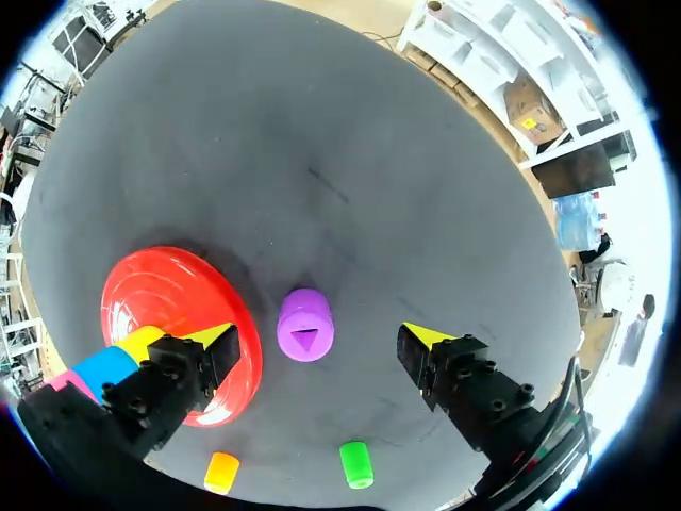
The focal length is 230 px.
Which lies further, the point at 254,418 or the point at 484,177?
the point at 484,177

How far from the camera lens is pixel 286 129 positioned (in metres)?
0.168

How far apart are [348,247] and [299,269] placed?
0.041 meters

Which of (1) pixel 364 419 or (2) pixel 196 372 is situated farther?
(1) pixel 364 419

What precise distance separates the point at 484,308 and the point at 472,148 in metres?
0.166

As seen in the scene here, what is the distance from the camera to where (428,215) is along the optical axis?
17.7cm

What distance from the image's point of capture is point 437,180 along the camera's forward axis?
0.585 ft

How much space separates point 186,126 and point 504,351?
42.5cm

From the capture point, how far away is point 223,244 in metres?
0.163

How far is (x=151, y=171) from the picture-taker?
15.6 cm

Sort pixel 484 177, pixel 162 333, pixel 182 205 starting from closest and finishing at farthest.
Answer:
pixel 162 333, pixel 182 205, pixel 484 177

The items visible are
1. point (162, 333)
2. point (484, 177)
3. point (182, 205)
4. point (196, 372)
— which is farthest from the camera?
point (484, 177)

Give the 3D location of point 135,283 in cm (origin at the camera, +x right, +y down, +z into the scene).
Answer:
(-15.6, 2.9, 13.2)

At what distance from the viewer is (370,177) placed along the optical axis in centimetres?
17.3

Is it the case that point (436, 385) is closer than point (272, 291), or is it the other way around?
point (436, 385)

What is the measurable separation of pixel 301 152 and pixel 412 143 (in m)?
0.099

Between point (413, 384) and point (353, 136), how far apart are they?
233 mm

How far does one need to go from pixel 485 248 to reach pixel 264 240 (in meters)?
0.205

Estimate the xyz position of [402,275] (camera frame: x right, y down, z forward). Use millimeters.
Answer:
(61, 21, 175)

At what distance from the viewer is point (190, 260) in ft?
0.497

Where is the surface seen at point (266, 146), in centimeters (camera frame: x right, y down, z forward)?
(-5.0, -8.4, 16.6)

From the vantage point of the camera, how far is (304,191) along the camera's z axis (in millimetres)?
169

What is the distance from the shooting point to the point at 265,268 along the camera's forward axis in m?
0.166
